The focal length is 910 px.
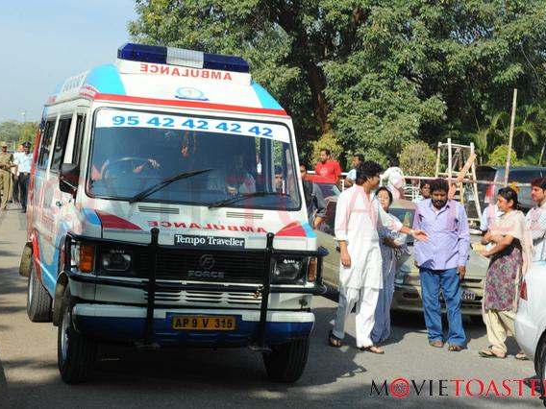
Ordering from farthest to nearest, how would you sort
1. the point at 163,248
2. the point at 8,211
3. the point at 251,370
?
the point at 8,211 > the point at 251,370 > the point at 163,248

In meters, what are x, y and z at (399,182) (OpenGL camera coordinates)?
(1.87, 0.32, -13.43)

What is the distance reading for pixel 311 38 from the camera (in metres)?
34.7

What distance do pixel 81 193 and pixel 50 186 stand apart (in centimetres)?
208

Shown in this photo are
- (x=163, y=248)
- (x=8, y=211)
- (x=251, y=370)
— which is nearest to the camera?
(x=163, y=248)

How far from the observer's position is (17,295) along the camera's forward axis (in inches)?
479

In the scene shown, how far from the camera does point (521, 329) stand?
7969mm

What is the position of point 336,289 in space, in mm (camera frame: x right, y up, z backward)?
(911, -1213, -12924)

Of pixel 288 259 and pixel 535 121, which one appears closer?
pixel 288 259

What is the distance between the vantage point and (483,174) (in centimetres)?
2601

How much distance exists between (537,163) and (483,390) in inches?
1226

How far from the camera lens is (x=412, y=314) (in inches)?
497

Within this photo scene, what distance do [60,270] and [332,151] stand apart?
2491 cm

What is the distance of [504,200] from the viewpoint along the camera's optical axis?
9873 mm

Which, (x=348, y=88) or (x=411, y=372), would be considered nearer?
(x=411, y=372)

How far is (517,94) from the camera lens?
110ft

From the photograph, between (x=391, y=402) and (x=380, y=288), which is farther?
(x=380, y=288)

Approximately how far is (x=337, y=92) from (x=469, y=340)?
73.0ft

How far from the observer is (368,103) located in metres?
31.3

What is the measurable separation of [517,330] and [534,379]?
3.08 ft

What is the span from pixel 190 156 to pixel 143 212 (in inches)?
32.4

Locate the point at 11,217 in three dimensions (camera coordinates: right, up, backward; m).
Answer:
(-7.27, -0.36, -25.14)

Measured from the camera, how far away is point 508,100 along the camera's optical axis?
33.7 meters
